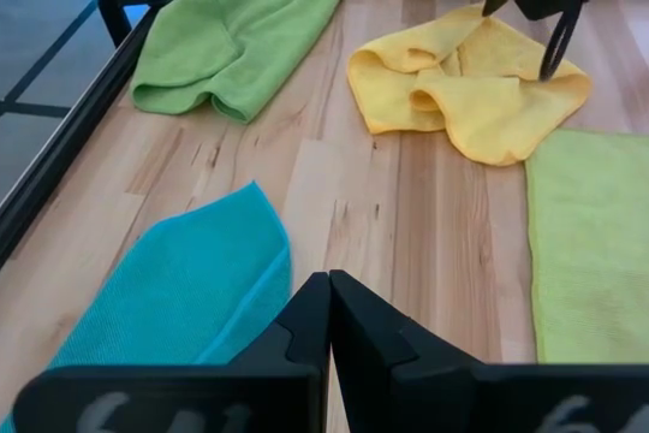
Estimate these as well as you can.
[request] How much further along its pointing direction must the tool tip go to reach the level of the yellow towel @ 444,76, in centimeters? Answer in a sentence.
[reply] Moving straight along its axis, the tool tip reaches the level of the yellow towel @ 444,76 after 31.2 centimeters.
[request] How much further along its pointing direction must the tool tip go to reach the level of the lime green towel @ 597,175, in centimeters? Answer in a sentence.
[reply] Moving straight along its axis, the tool tip reaches the level of the lime green towel @ 597,175 after 23.9 centimeters.
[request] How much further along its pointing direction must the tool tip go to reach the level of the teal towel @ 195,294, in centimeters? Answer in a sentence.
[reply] Moving straight along its axis, the tool tip reaches the level of the teal towel @ 195,294 after 16.5 centimeters.
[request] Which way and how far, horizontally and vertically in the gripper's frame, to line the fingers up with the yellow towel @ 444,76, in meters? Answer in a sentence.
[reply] The gripper should go 0.140 meters to the right and 0.059 meters up.
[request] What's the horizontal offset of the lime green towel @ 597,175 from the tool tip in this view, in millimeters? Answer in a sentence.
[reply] To line the gripper up with the lime green towel @ 597,175, it needs to move 261 millimeters to the right.
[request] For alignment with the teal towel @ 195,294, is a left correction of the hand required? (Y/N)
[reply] Y
